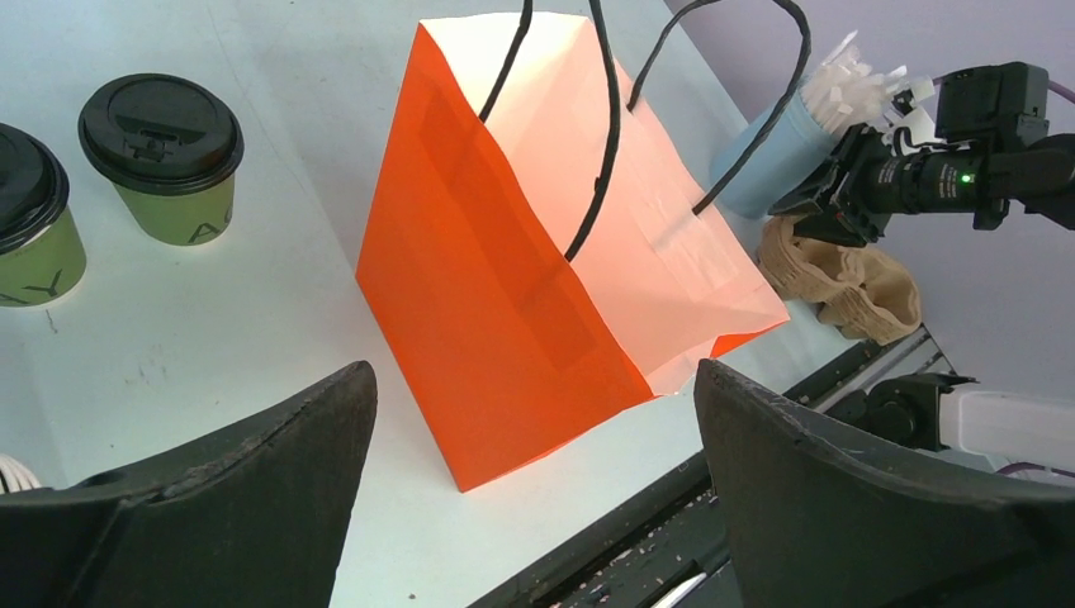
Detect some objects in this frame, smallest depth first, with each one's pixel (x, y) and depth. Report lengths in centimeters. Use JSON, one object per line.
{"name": "orange paper bag", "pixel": [510, 350], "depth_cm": 29.6}
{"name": "green coffee cup", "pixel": [42, 252], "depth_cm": 32.2}
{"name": "green coffee cup", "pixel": [171, 150], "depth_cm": 33.9}

